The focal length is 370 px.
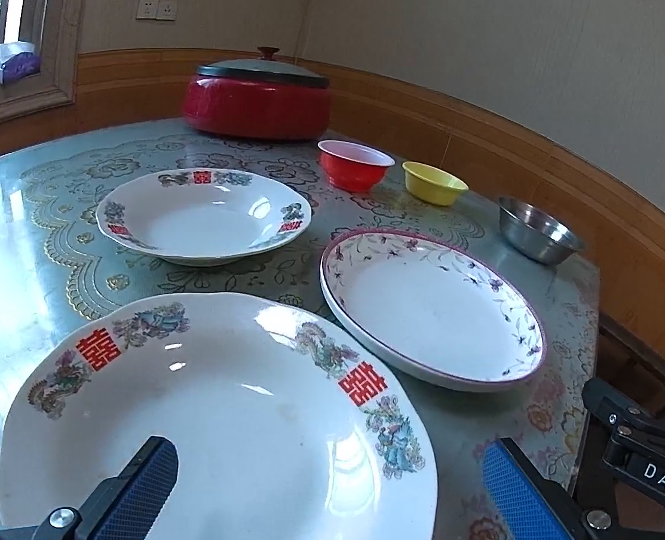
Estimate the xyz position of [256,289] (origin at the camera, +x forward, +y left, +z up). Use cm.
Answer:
(30.2, 6.3, -1.5)

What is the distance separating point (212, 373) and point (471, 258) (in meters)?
0.30

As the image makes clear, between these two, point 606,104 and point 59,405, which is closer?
point 59,405

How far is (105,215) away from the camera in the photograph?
282mm

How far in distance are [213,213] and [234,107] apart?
0.39m

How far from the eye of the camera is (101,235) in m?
0.32

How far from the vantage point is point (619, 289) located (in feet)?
3.61

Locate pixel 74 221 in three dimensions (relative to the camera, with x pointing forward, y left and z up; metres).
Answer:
(0.335, 0.284, 0.067)

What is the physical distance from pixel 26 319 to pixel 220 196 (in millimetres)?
243

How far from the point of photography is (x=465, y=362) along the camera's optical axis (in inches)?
10.63

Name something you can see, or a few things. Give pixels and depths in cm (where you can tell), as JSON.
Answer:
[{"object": "yellow bowl", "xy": [434, 183]}, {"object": "red bowl", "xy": [355, 164], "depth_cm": 51.1}, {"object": "flower-rimmed plate", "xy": [434, 315], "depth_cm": 31.5}, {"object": "steel bowl", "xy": [540, 228]}, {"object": "red lidded cooker", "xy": [258, 97], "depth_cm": 65.1}]

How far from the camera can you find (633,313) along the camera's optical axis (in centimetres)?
107.8

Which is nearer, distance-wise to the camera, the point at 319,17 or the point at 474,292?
the point at 474,292

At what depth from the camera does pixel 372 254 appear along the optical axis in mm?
369

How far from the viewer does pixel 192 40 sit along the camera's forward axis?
4.071 feet

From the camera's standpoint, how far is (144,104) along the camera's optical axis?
1235 millimetres

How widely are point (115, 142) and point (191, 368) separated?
61.4cm

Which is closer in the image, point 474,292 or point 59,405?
point 59,405
